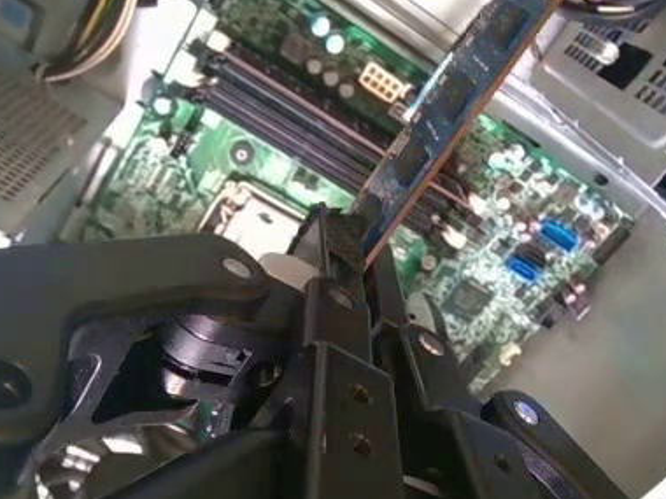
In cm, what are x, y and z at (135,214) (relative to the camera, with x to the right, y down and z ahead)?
(-10.1, -1.8, 35.6)

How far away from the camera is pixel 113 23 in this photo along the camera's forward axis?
1.021ft

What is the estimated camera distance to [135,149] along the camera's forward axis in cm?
34.1

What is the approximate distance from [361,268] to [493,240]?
24.7 cm

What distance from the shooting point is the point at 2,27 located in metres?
0.322

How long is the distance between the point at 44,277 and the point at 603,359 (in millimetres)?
314

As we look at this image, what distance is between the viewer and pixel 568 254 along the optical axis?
37.6 cm

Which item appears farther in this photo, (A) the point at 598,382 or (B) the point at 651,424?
(A) the point at 598,382

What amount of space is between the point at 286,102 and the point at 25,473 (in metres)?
0.270

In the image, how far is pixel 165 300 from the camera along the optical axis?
95 mm

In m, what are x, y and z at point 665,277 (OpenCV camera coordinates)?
(0.160, 0.014, 0.335)

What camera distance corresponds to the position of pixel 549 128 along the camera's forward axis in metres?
0.355

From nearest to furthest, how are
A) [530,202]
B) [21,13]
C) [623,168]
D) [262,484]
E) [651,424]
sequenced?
1. [262,484]
2. [623,168]
3. [651,424]
4. [21,13]
5. [530,202]

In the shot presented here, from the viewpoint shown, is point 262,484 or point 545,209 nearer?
point 262,484

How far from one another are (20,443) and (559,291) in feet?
1.157

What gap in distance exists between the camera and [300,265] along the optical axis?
13.2 centimetres

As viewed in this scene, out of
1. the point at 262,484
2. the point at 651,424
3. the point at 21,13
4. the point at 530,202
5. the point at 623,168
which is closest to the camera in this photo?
the point at 262,484

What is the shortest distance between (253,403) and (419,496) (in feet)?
0.110

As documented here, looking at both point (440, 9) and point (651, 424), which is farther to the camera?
point (440, 9)

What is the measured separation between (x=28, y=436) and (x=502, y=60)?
107 millimetres

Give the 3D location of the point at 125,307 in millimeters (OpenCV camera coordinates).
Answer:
(-27, 8, 89)

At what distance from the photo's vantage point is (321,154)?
340 millimetres

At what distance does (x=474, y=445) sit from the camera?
89mm
